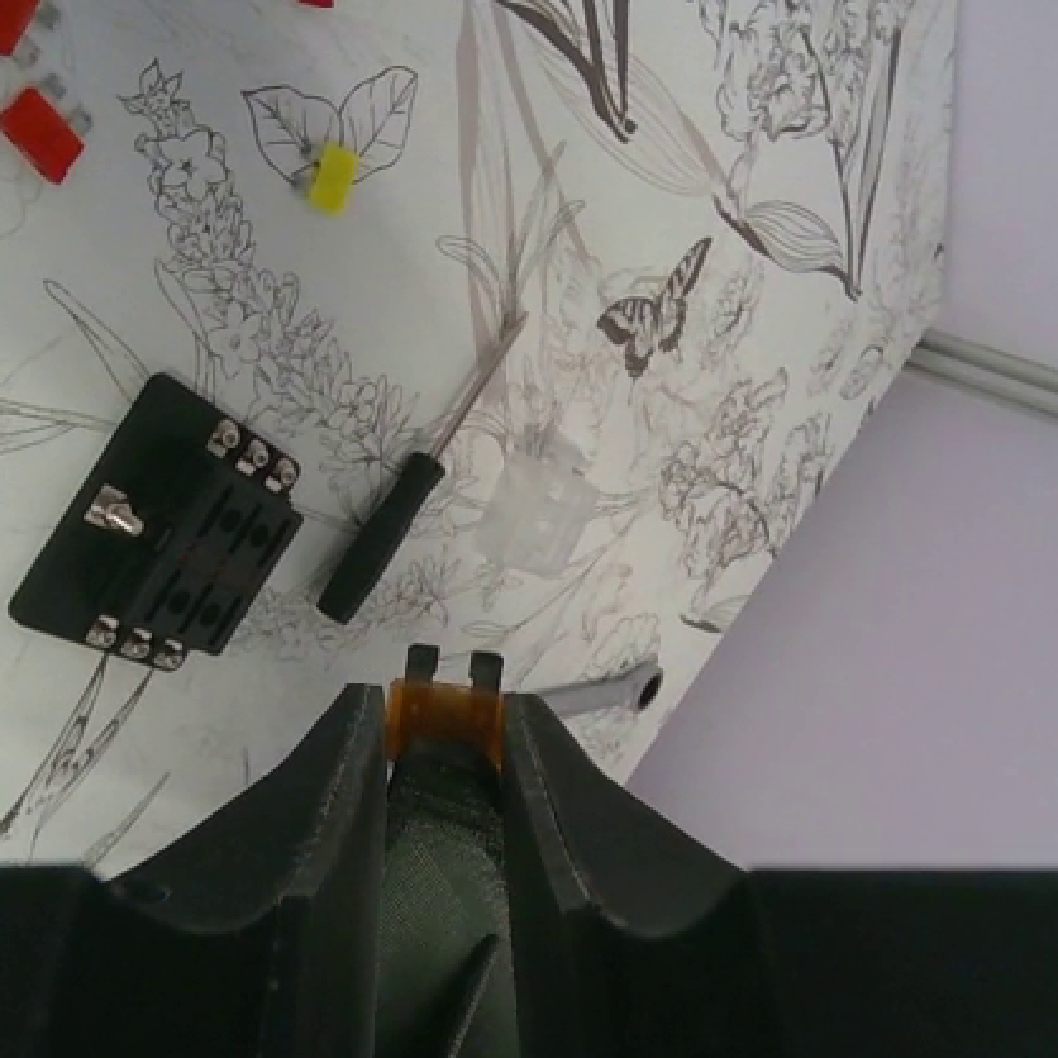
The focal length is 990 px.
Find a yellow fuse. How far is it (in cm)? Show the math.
Position in the image: (335, 175)
Edges: (323, 211), (344, 149)
Size in pixels = sqrt((344 - 323)^2 + (211 - 149)^2) = 65 px
Physical size: about 2.0 cm
Distance from the camera = focal length * physical size / size in pixels = 990 * 2.0 / 65 = 30.5 cm
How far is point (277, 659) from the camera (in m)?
0.391
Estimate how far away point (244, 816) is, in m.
0.094
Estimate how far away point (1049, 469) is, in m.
0.778
